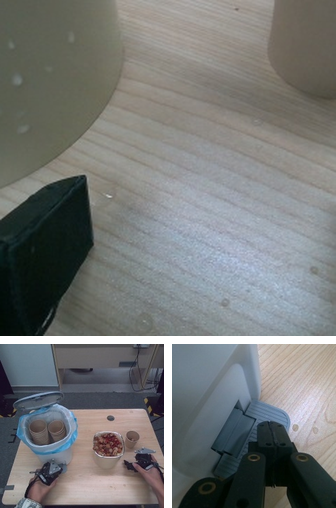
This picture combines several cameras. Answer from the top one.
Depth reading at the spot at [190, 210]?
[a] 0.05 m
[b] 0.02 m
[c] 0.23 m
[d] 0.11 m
d
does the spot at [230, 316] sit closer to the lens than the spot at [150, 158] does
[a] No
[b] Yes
b
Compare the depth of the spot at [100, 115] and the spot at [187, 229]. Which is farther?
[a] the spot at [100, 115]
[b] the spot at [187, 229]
a
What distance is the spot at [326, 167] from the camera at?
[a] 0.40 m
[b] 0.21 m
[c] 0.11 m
c
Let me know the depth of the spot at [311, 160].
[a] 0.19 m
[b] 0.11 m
b
